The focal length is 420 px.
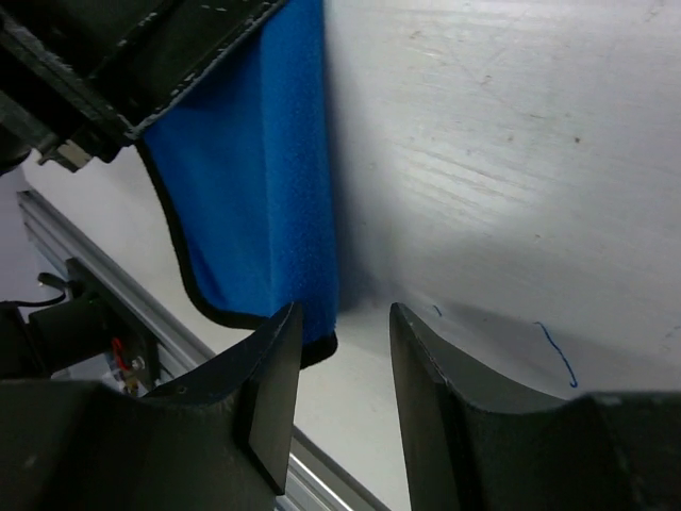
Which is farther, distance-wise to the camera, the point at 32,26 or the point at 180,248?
the point at 180,248

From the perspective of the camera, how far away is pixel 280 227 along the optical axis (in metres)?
0.161

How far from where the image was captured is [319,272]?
162 mm

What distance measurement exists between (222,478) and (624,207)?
11.5 centimetres

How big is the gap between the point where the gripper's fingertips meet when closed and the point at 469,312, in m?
0.046

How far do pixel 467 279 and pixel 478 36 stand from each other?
0.256ft

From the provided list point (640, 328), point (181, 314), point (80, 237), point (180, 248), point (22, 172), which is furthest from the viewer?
point (22, 172)

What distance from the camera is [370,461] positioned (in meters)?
0.221

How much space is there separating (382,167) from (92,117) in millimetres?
107

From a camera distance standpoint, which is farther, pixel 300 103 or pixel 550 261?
pixel 300 103

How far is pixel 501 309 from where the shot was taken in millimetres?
144

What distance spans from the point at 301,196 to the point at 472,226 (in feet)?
0.208

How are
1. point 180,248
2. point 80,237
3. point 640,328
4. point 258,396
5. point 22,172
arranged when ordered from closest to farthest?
1. point 258,396
2. point 640,328
3. point 180,248
4. point 80,237
5. point 22,172

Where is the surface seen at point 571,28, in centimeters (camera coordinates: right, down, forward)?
(5.8, -6.1, 10.8)

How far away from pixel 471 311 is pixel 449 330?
14 mm

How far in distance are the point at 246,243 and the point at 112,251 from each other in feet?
0.858

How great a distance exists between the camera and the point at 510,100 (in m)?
0.123

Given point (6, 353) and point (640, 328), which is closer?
point (640, 328)

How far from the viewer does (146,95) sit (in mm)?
157

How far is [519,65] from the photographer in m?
0.118

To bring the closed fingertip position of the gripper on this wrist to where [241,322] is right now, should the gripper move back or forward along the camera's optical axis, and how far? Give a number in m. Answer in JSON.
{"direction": "forward", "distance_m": 0.084}

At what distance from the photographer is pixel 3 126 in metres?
0.148

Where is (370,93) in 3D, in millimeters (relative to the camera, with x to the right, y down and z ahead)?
(8, -63, 154)

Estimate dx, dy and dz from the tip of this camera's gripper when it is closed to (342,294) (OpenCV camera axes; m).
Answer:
(-0.002, -0.003, 0.048)

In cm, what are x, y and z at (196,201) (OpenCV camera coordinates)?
(-8.2, -3.2, 22.4)

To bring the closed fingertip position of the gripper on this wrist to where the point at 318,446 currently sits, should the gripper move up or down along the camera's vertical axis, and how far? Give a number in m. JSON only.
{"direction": "down", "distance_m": 0.094}

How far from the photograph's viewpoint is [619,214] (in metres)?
0.113
